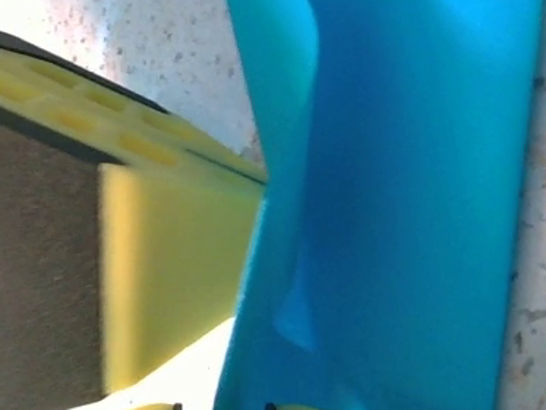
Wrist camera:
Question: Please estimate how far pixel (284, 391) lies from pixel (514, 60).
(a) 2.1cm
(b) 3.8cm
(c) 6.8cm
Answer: (c)

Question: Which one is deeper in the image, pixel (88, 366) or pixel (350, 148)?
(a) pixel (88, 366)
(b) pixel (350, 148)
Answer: (b)

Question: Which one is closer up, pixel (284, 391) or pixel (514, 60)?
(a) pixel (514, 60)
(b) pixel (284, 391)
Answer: (a)

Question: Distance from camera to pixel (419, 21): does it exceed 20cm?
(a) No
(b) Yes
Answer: (a)

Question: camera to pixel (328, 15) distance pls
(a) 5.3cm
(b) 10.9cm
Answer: (b)

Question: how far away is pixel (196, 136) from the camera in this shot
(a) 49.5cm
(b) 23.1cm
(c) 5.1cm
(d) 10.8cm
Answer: (d)

